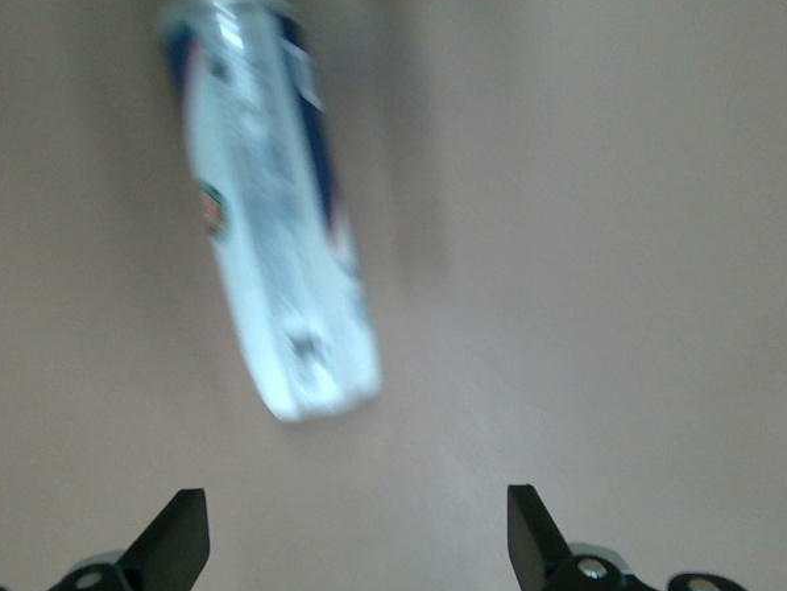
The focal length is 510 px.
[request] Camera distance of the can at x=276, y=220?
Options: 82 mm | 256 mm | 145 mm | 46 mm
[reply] 256 mm
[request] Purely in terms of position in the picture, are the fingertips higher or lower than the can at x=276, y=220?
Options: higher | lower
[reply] lower
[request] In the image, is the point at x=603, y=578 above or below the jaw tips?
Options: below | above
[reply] below
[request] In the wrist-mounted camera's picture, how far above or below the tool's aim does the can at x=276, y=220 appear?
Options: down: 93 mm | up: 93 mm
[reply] up: 93 mm
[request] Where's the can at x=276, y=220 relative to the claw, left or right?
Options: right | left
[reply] left
